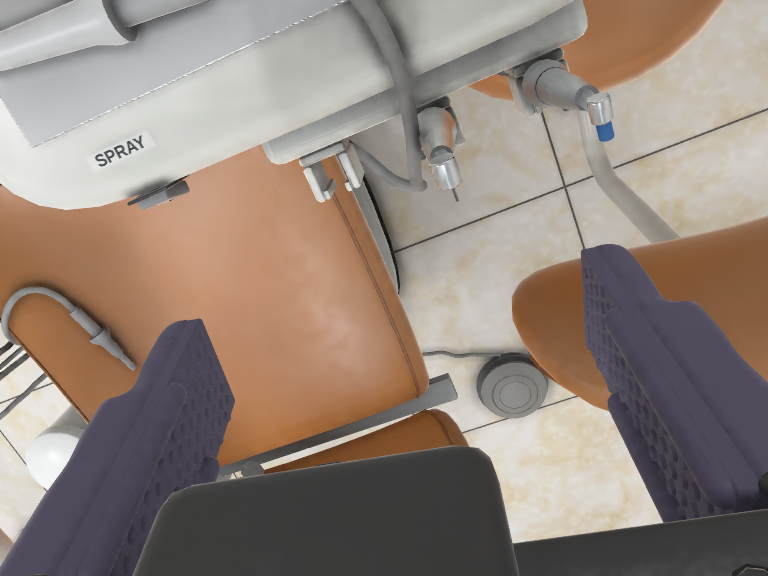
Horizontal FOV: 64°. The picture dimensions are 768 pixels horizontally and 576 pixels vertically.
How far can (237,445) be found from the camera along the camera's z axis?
85.4cm

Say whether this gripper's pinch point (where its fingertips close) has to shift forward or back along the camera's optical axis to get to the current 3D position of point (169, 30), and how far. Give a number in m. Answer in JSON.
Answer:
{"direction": "forward", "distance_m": 0.119}

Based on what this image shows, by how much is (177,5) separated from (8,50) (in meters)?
0.08

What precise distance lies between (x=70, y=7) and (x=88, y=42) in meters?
0.01

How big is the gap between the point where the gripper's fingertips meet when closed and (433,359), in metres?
1.18

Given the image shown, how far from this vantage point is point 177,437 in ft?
0.43

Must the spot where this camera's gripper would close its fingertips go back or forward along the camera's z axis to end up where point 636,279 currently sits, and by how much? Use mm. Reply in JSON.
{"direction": "back", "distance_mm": 29}

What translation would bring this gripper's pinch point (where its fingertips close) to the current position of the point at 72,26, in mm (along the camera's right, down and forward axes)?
(-135, -121, 101)

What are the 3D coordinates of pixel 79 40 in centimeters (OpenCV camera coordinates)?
(-13.1, -10.7, 26.3)

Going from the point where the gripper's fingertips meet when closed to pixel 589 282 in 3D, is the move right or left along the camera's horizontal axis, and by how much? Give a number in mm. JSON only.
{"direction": "right", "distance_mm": 45}

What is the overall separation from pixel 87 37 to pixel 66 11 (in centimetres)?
1.2

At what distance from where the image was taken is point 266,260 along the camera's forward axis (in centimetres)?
72.3

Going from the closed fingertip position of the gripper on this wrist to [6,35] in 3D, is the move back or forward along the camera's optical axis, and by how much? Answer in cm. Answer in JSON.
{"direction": "forward", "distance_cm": 10.7}

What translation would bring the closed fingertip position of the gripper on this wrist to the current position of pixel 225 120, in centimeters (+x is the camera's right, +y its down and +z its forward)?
(-7.9, -9.1, 13.6)

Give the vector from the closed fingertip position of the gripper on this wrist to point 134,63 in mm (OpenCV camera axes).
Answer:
(-119, -115, 125)

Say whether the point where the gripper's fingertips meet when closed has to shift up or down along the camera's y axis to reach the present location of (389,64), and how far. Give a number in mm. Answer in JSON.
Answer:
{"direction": "up", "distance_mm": 112}

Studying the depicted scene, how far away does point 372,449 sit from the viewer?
81.9cm

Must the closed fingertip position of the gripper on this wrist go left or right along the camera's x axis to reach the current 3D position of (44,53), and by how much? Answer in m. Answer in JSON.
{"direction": "left", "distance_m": 0.152}

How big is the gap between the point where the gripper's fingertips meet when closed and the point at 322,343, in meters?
0.63

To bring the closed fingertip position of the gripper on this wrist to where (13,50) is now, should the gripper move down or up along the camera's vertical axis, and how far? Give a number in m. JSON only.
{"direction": "up", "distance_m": 0.114}
